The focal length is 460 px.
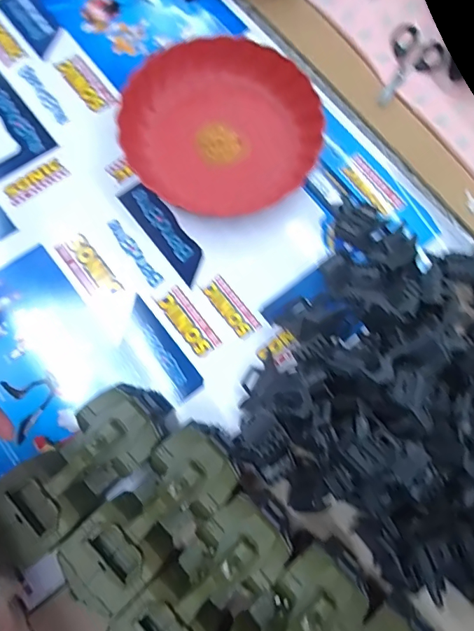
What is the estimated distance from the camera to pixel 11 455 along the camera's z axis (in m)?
0.488

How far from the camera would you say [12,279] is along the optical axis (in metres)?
0.533

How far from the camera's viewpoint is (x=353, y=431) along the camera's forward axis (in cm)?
45.2

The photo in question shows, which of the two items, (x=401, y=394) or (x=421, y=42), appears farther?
(x=421, y=42)

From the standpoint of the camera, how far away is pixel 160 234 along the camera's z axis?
0.556 m

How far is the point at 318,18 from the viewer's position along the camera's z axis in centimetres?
64.6

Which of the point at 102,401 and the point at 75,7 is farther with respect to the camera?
the point at 75,7

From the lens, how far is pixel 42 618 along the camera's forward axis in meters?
0.461

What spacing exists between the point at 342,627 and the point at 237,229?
42.0 cm

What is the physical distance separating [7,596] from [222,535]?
197mm

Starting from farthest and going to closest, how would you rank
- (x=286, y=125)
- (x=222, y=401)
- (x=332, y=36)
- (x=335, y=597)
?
(x=332, y=36) → (x=286, y=125) → (x=222, y=401) → (x=335, y=597)

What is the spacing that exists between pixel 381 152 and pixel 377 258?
6.54 inches

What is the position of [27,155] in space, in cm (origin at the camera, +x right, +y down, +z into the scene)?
(-26.5, -20.2, 57.7)

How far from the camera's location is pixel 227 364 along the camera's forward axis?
519mm

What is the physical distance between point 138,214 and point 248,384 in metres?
0.248

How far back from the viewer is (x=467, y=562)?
460mm

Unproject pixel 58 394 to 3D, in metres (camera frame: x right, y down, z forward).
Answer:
(-0.196, 0.087, 0.503)

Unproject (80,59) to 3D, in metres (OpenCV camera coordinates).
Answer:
(-0.209, -0.342, 0.609)

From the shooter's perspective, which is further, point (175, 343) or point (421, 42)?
point (421, 42)

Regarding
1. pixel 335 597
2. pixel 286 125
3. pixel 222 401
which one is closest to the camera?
pixel 335 597

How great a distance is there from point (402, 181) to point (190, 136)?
0.918 ft

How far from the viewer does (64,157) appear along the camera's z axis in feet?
1.898

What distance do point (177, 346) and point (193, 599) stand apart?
0.813 ft
